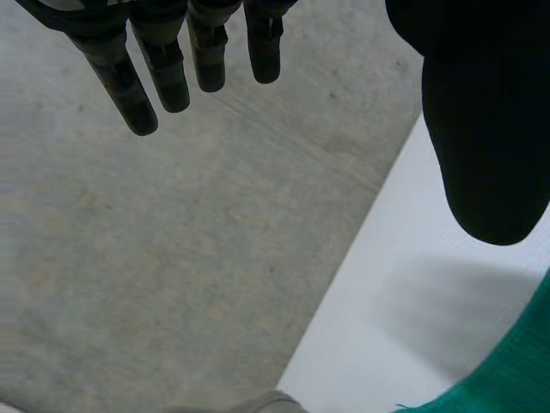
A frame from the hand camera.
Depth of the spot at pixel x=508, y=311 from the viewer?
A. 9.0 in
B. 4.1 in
A
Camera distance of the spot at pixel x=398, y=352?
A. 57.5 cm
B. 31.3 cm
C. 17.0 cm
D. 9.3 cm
B
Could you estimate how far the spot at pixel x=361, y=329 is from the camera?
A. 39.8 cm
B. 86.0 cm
A
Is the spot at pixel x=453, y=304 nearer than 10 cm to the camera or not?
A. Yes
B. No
B
